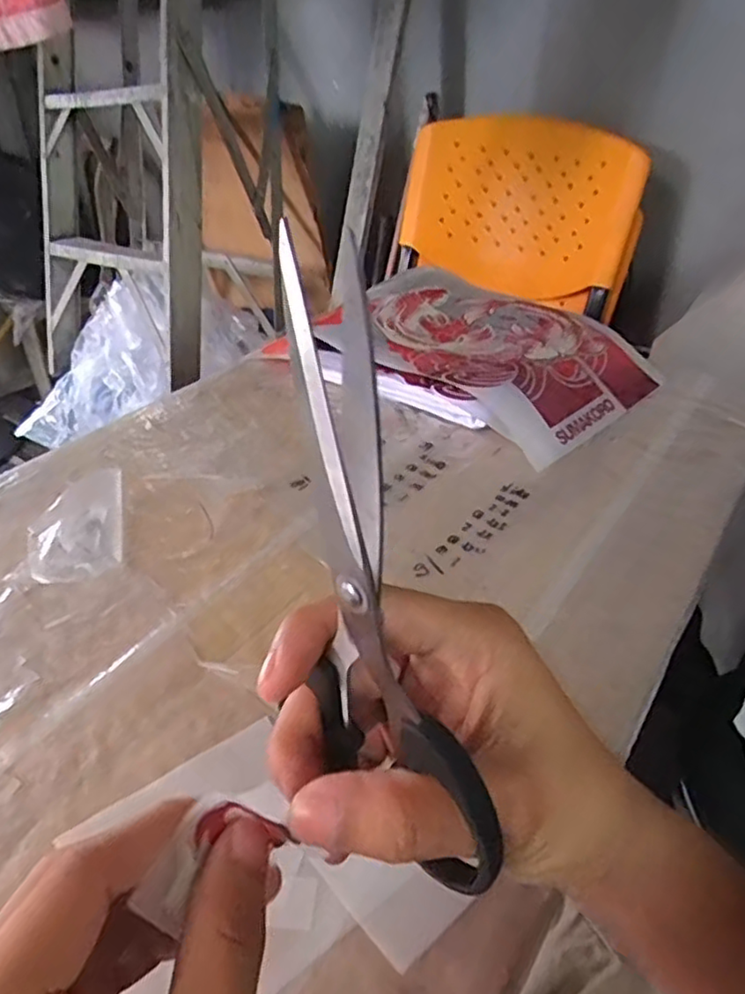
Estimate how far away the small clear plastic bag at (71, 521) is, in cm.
53.0
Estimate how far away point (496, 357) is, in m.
0.719
